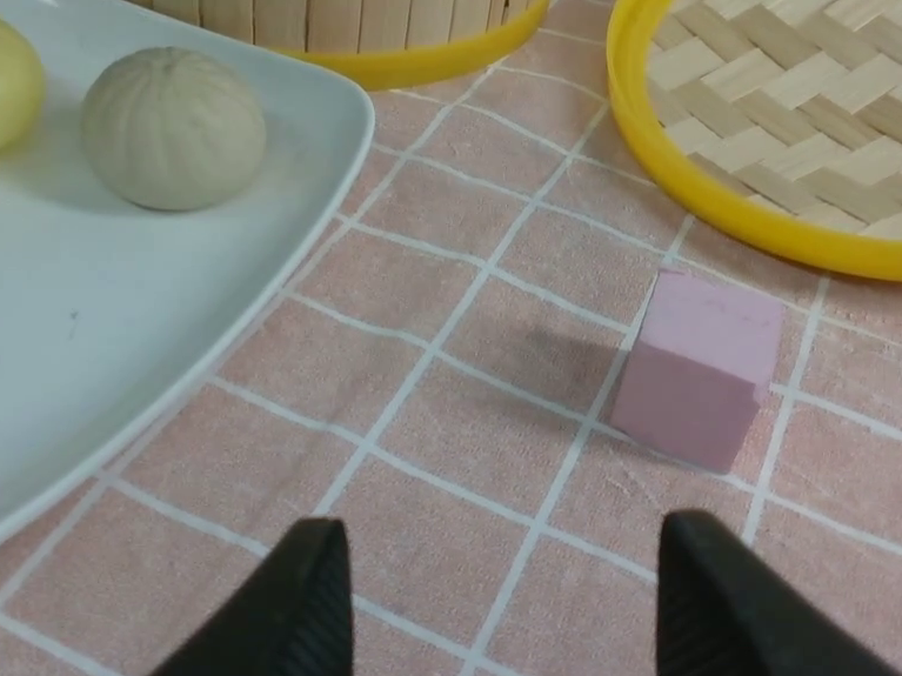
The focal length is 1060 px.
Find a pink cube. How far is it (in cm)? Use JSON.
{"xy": [695, 385], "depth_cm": 27.0}
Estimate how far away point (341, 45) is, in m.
0.384
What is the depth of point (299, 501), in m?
0.259
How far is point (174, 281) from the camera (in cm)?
30.2
